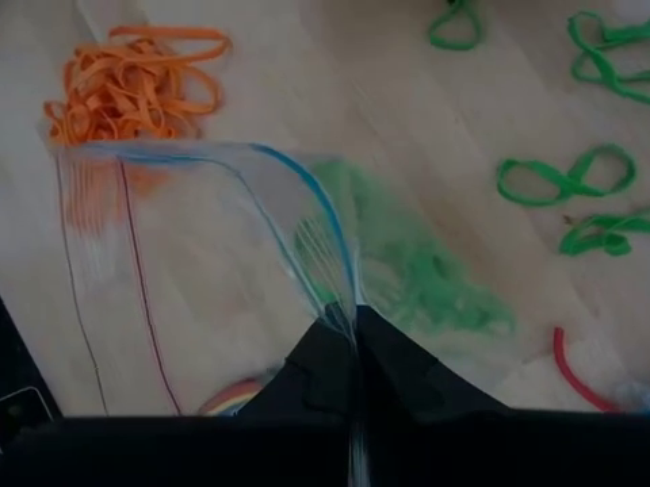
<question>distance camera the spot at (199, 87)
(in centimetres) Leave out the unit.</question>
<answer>28.8</answer>
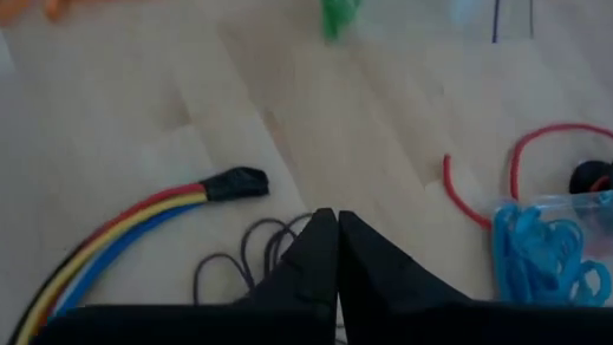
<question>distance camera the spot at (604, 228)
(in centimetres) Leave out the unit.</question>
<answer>27.6</answer>
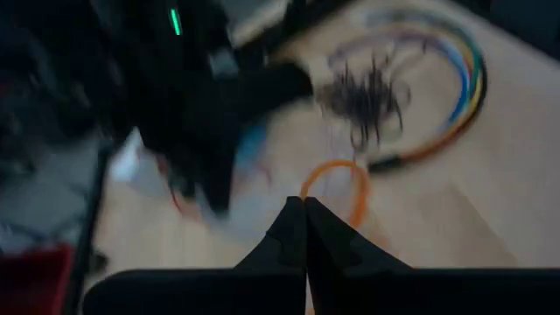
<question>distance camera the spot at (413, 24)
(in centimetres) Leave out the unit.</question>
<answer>43.6</answer>
